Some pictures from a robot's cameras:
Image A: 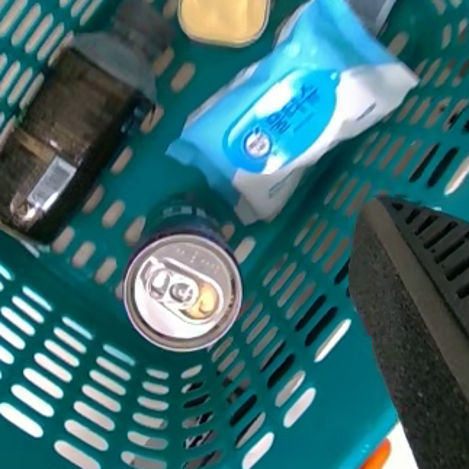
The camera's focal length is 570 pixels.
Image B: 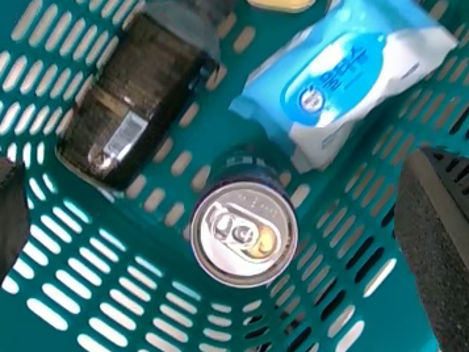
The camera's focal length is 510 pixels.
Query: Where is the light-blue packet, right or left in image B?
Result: right
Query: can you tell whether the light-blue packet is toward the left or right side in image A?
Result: right
